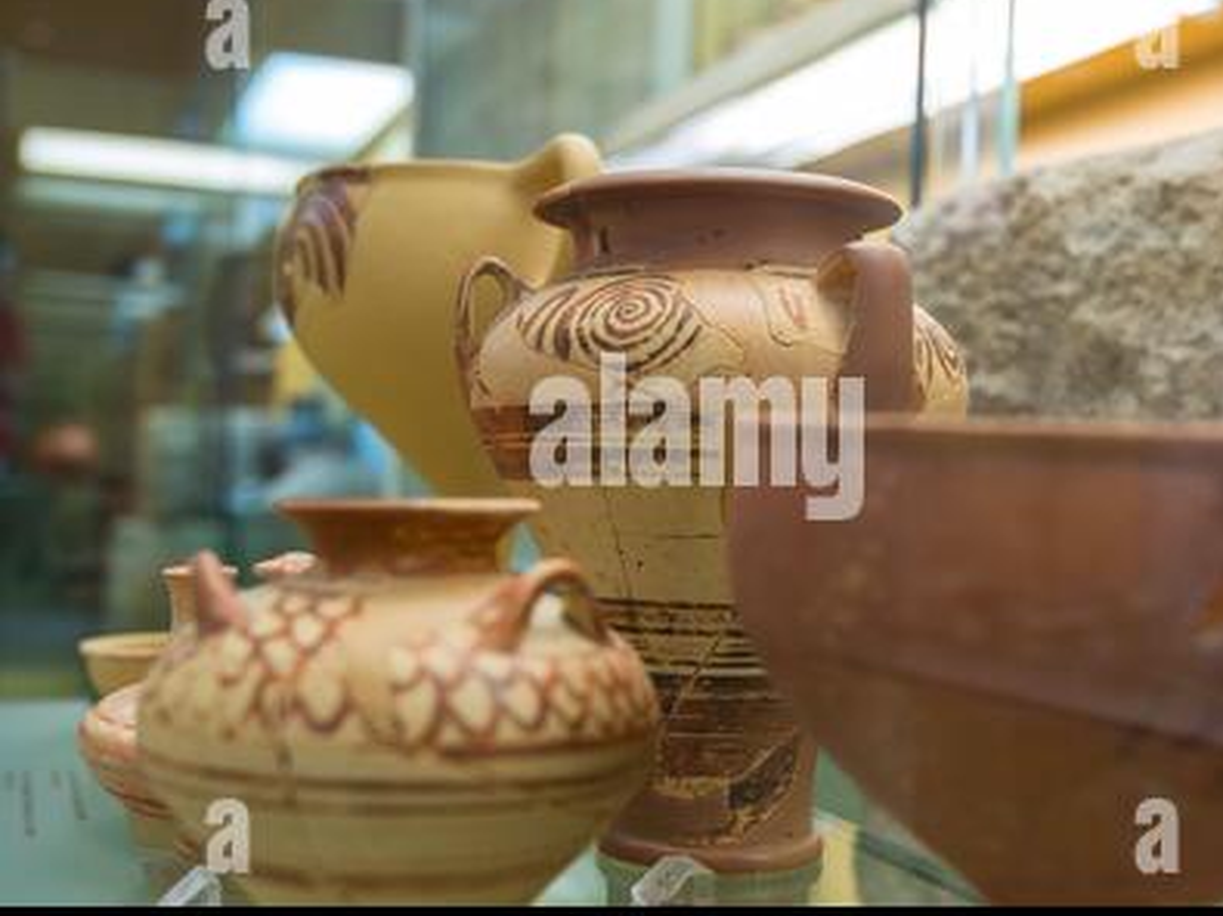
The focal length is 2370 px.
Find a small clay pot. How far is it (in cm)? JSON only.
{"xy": [400, 713], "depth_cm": 74.3}
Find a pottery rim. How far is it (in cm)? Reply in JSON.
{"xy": [719, 184], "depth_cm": 91.8}
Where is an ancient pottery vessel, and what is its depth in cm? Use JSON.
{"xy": [673, 536], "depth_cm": 89.3}
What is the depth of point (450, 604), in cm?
77.1
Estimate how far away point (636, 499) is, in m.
0.887
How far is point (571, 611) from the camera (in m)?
0.798
